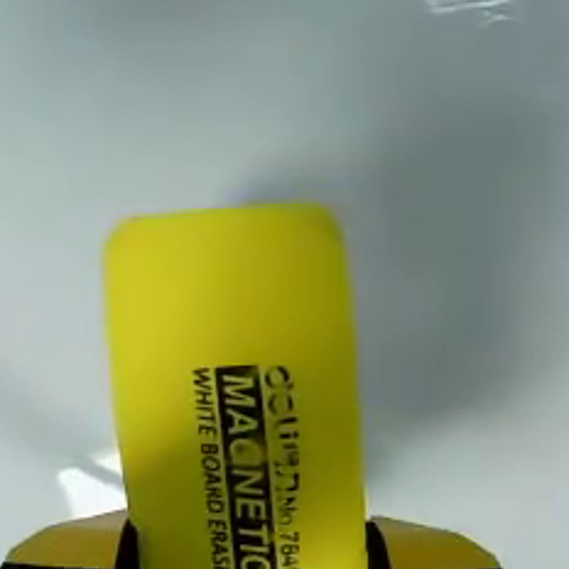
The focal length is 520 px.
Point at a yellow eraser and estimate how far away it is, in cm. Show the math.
Position in the image: (231, 324)
Opposite edges: (120, 462), (359, 445)
Size in pixels = √((359 − 120)² + (462 − 445)²) = 240 px
Actual size ≈ 4.6 cm
Distance from the camera = focal length × actual size / size in pixels = 520 × 4.6 / 240 = 10.0 cm
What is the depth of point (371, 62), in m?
0.19
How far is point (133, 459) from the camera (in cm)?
9.5
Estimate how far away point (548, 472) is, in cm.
17.2
